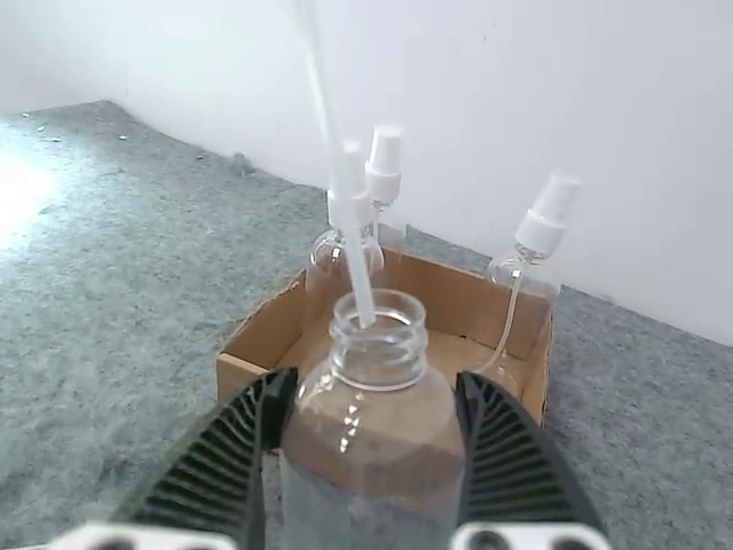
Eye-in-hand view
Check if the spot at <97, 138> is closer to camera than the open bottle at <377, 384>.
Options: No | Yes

No

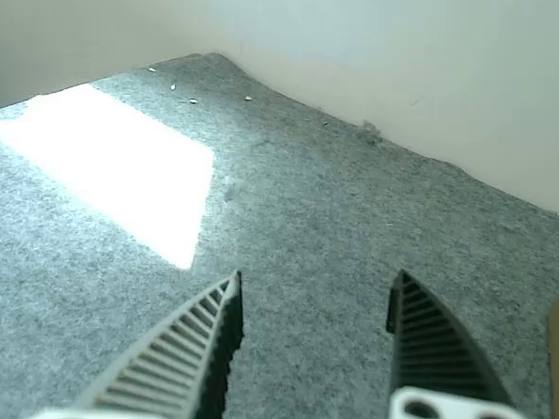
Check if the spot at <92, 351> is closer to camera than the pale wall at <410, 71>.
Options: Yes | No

Yes

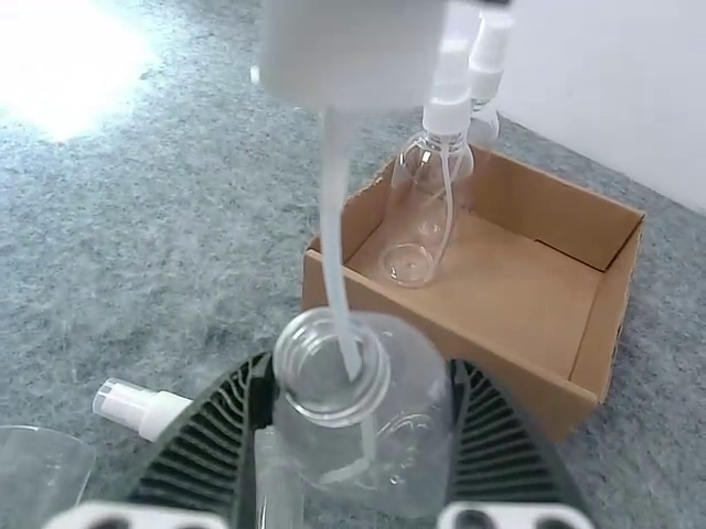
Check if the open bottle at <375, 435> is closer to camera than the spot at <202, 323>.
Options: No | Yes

Yes

